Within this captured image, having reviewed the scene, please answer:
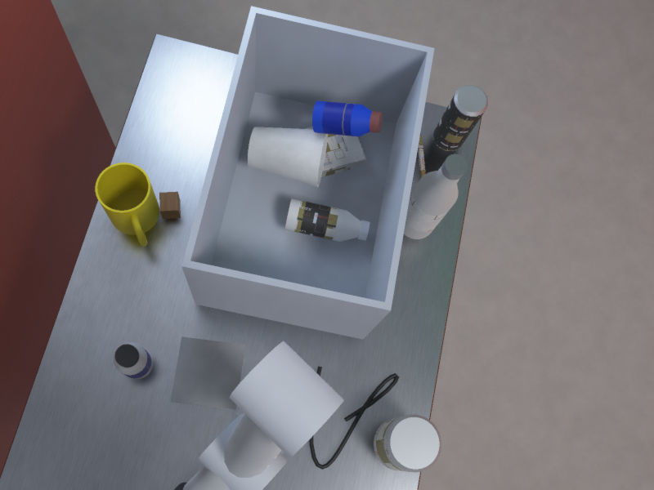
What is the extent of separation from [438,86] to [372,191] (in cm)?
127.7

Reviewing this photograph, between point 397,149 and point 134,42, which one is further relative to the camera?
point 134,42

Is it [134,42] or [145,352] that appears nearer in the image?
[145,352]

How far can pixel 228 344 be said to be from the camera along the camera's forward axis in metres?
1.03

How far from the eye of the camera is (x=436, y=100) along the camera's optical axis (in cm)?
227.2

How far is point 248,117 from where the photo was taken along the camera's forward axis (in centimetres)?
113.0

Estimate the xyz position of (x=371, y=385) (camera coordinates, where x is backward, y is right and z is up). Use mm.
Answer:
(-1036, 67, -211)

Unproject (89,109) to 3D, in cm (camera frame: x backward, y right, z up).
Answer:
(-147.7, -50.7, 28.9)

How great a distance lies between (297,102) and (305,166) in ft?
0.61

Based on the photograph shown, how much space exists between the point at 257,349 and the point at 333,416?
0.486 ft

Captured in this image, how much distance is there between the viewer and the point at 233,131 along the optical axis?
0.98 m

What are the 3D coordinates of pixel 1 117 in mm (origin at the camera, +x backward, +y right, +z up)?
(-1094, -515, 202)

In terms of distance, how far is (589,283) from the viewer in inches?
84.24

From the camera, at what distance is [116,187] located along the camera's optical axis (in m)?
1.05

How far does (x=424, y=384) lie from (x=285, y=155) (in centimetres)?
40.2

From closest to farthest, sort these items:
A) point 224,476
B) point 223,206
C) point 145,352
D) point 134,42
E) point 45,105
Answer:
point 224,476
point 145,352
point 223,206
point 45,105
point 134,42

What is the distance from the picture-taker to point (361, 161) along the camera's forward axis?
1112mm

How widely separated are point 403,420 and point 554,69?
1.79 meters

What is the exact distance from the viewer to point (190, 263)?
837 mm

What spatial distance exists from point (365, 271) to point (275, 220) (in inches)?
6.41

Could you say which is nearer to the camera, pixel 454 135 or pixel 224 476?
pixel 224 476

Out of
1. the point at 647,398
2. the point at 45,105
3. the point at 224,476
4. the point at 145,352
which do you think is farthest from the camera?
the point at 647,398

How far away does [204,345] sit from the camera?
3.361ft
